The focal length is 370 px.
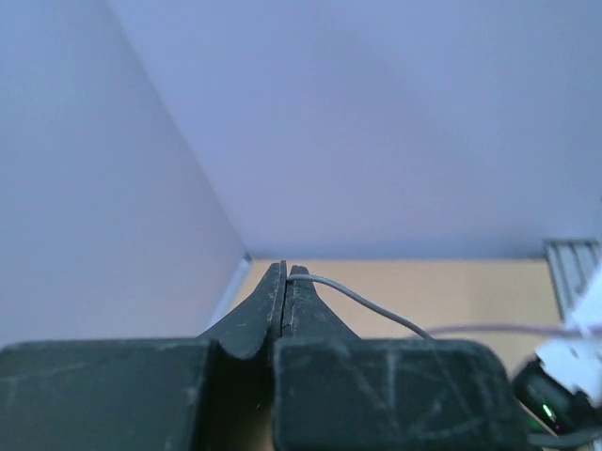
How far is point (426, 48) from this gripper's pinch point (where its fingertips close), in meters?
0.558

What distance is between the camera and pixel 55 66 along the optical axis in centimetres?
57.3

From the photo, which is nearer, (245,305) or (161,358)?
(161,358)

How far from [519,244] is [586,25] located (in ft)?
1.390

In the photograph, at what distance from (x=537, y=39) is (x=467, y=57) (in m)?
0.092

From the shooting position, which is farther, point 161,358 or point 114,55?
point 114,55

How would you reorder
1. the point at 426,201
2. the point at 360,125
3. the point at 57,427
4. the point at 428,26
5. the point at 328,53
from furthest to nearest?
the point at 426,201 → the point at 360,125 → the point at 328,53 → the point at 428,26 → the point at 57,427

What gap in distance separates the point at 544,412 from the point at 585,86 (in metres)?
0.473

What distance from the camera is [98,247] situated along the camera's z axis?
0.631 meters

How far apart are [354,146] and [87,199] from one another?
0.494 metres

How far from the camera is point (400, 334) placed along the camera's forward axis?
751 mm

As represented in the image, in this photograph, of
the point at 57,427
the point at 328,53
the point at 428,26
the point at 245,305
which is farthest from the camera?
the point at 328,53

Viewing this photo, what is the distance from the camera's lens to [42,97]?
0.554 meters

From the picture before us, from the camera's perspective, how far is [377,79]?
0.631 metres

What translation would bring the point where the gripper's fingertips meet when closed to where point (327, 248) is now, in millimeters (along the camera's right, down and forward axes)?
(69, 30, 813)

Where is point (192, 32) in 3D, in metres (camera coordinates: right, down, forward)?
(-0.204, -0.364, 0.668)

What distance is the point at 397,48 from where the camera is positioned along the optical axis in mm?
587

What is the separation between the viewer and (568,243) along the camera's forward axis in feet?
2.457

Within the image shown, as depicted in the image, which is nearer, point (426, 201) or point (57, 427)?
point (57, 427)

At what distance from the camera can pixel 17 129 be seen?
20.58 inches

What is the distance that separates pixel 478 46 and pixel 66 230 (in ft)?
2.306

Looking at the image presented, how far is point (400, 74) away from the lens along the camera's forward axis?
2.015ft

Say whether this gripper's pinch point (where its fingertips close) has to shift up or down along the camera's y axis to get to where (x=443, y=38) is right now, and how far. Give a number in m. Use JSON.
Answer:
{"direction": "up", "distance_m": 0.311}

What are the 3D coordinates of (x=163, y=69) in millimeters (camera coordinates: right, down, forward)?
(-284, -327, 737)

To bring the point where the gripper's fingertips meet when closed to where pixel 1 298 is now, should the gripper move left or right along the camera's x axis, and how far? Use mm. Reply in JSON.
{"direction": "left", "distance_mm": 409}

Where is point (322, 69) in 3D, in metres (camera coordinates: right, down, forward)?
(0.033, -0.284, 0.648)

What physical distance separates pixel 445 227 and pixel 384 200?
5.81 inches
